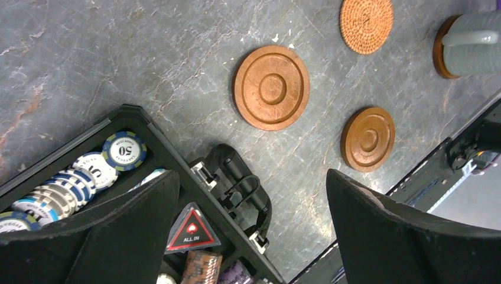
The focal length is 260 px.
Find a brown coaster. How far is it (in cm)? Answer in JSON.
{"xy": [272, 79], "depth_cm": 33.5}
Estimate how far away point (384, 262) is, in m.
0.082
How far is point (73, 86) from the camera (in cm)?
25.7
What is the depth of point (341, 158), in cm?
41.9
